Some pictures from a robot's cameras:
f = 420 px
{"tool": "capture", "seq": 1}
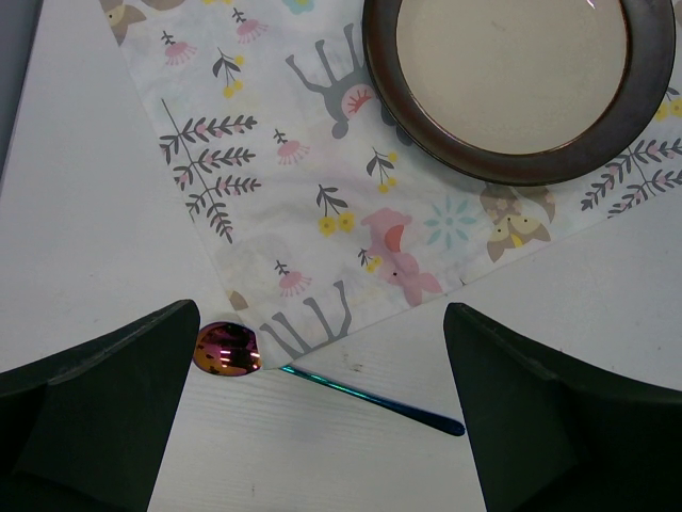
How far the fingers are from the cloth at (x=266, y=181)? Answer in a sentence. I estimate 18.4 centimeters.
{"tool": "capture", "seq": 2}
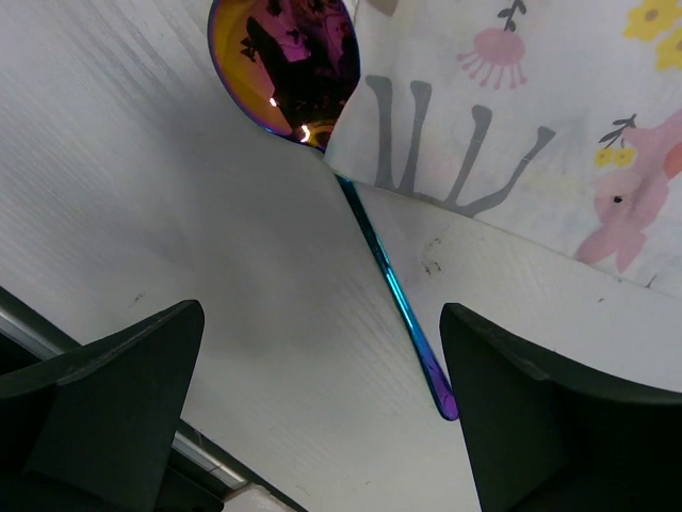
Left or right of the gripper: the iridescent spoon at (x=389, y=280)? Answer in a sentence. The answer is right.
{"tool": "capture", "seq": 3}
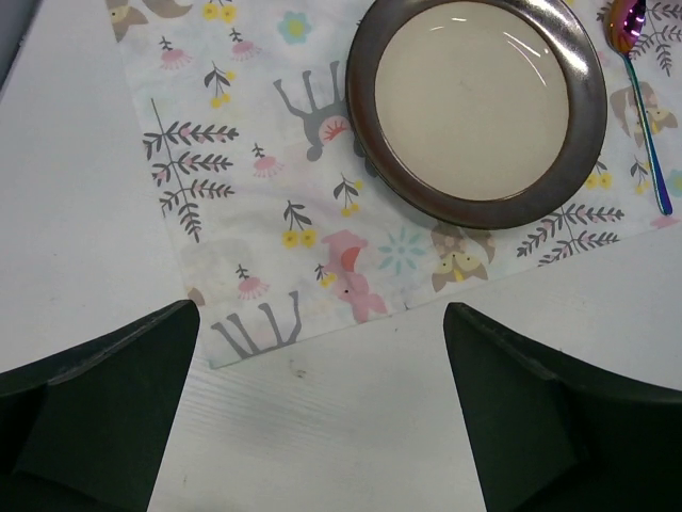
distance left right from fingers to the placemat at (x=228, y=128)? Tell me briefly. About 8.3 centimeters left.
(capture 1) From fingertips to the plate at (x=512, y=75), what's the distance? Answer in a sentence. It measures 27.0 centimeters.
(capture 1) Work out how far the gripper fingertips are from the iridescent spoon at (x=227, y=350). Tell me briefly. Around 15.8 centimeters, I'd say.
